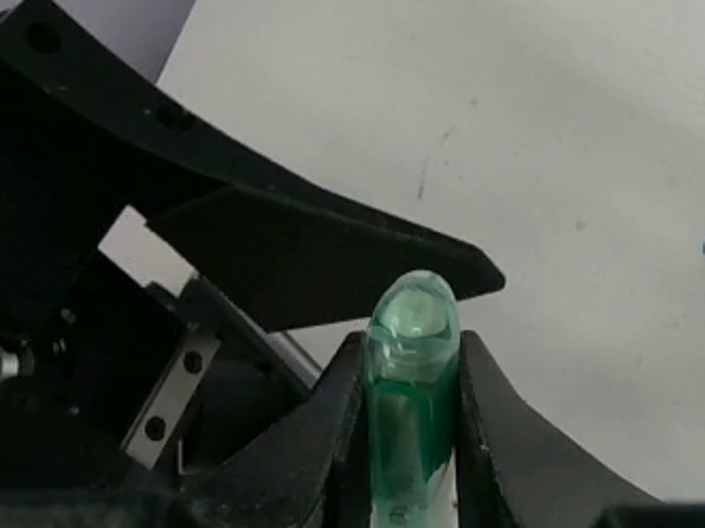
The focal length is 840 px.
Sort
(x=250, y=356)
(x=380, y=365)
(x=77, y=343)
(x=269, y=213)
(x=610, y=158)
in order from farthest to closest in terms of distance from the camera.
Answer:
1. (x=250, y=356)
2. (x=610, y=158)
3. (x=77, y=343)
4. (x=269, y=213)
5. (x=380, y=365)

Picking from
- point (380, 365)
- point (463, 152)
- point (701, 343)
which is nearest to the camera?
point (380, 365)

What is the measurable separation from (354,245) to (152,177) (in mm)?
47

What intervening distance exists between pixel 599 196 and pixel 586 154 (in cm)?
2.2

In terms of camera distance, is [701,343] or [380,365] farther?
[701,343]

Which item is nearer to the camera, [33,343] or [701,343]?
[33,343]

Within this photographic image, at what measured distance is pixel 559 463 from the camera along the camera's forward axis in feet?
0.292

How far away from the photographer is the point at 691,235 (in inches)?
13.72

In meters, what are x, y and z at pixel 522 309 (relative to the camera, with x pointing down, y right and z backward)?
(0.022, 0.082, -0.397)

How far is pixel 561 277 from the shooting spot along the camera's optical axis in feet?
1.267

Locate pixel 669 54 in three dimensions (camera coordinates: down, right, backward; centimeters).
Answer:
(-9.5, 14.3, -36.4)

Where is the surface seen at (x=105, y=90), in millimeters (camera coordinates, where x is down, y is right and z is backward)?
(-38, -53, -186)

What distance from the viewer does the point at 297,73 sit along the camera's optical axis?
1.716 ft

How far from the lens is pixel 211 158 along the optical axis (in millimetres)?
184

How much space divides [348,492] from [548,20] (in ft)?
1.190

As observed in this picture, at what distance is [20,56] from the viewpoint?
0.585 feet

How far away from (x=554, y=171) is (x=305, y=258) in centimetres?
23.6

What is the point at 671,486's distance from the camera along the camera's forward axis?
340 mm

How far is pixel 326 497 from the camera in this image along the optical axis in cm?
8.1

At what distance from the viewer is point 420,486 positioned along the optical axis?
0.425 feet

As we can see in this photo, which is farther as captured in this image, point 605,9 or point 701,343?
point 605,9

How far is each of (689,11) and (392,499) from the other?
310 millimetres

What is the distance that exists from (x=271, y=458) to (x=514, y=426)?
0.095 feet
